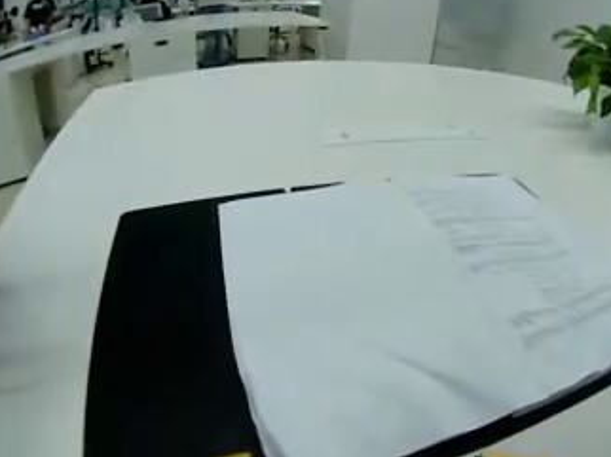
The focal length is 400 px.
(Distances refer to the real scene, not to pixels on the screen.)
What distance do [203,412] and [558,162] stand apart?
640mm

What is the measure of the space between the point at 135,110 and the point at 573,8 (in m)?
2.786

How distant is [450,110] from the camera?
2.425 ft

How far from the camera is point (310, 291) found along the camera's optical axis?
0.307 metres

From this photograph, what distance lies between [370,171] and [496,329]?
0.270 m

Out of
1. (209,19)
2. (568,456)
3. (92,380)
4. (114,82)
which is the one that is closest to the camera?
(568,456)

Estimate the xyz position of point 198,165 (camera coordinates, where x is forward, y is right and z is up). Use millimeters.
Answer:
(500, -139, 82)

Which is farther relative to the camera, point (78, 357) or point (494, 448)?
point (78, 357)

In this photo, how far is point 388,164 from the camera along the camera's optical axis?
0.505 meters

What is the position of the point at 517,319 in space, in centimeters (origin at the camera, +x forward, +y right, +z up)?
(27.0, 16.2, -6.8)

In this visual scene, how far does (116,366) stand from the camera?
24.7 centimetres

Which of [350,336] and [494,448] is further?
[350,336]

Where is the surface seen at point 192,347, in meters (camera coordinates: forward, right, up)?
(0.263, -0.081, -0.081)

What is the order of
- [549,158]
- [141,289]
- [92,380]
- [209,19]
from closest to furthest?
1. [92,380]
2. [141,289]
3. [549,158]
4. [209,19]

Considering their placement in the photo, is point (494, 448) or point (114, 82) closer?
point (494, 448)

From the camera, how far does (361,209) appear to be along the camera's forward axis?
1.314 feet

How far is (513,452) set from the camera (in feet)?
0.624

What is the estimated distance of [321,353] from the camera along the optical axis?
0.255 meters

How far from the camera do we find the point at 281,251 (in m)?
0.348

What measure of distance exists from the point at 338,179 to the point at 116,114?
0.514 metres

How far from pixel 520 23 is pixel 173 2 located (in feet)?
12.082

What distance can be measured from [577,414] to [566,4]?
296.1 centimetres

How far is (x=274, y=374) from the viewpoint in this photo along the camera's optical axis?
0.243 m
